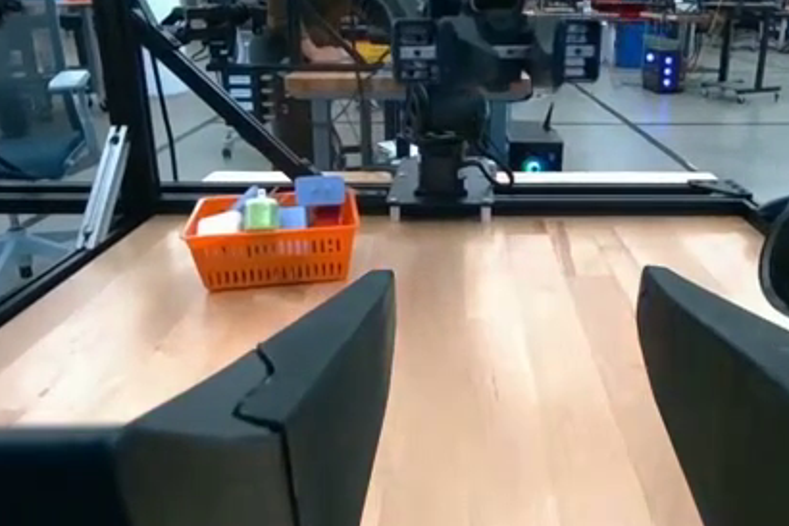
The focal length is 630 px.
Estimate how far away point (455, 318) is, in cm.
51.8
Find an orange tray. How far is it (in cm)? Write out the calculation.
Pixel: (251, 259)
Edges: (187, 245), (355, 238)
Span in the image = sqrt((355 - 187)^2 + (245 - 238)^2) = 168 px
True span: about 13.9 cm
Distance from the camera = focal length * true span / span in the image = 630 * 13.9 / 168 = 52.1 cm
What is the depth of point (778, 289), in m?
0.345
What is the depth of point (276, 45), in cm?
215.9
